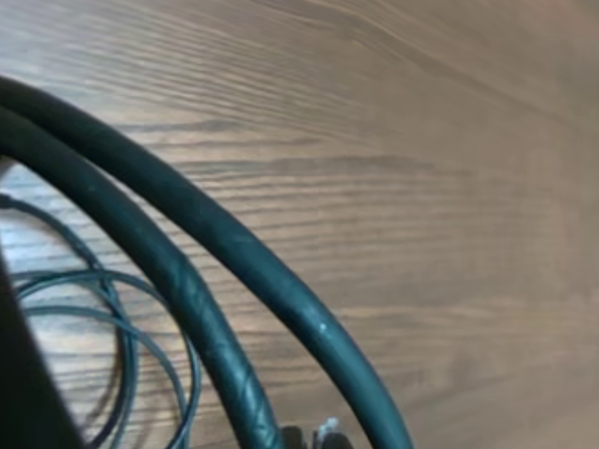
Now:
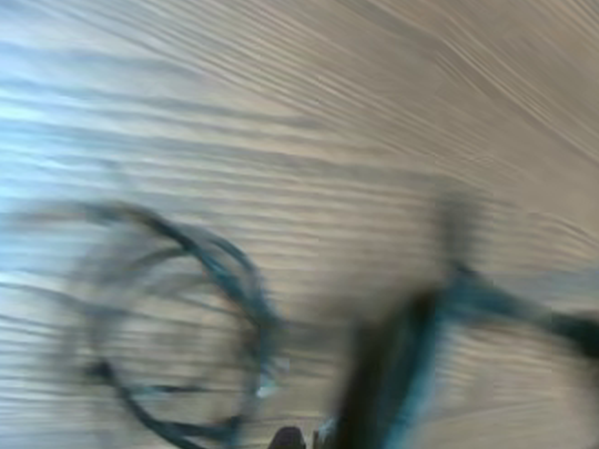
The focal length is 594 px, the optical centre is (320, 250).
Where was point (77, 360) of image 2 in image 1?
out of view
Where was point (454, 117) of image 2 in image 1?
[386, 93]
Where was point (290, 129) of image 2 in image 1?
[202, 135]
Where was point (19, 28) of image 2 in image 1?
out of view
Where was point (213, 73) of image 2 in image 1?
[104, 90]
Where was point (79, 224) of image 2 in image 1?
out of view
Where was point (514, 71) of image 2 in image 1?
[446, 37]
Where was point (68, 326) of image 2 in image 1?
out of view
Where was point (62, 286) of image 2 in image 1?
out of view
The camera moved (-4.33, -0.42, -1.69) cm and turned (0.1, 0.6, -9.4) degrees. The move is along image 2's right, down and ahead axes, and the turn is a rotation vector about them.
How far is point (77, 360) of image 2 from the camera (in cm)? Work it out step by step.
In image 1: out of view, so can't triangulate
Depth ≈ 28.5 cm
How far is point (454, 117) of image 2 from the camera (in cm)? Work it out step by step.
In image 1: (386, 93)
Lens distortion: small
Corrected for the turn = (386, 93) rotated by (-0.1, -0.6, 9.4) degrees = (404, 107)
Shift in x = 404 − 454 = -50 px
Pixels from centre = 404 − 320 = 84 px
Depth = (focal length × move right − pixels from centre × move ahead) ÷ shift = (594 × (-4.33) − 84 × (-1.69)) ÷ (-50) = (-2572.02 − (-141.96)) ÷ (-50) = -2430.06 ÷ (-50) = 48.6 cm
